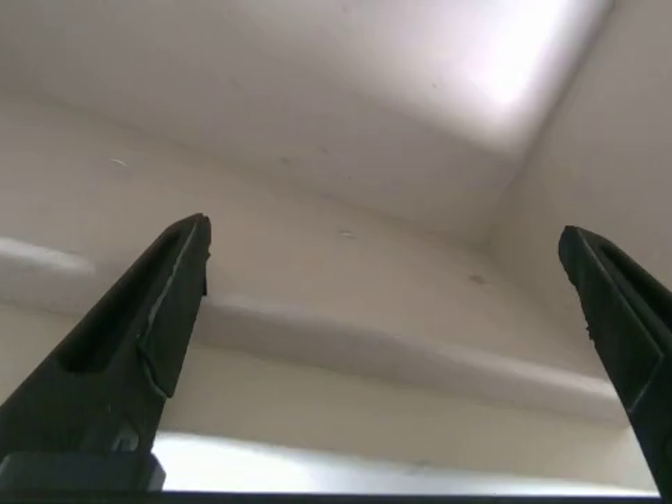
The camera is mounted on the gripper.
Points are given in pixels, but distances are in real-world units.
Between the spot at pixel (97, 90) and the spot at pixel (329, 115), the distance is 11.2cm.
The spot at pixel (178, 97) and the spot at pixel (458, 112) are 14.7cm apart.
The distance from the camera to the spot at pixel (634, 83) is 20.3cm.
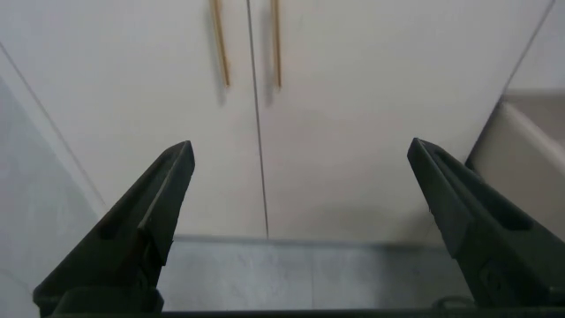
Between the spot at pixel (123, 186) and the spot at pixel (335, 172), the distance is 45.2cm.
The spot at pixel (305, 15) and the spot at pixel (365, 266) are 66.7cm apart.
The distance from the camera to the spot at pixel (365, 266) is 80.1cm.
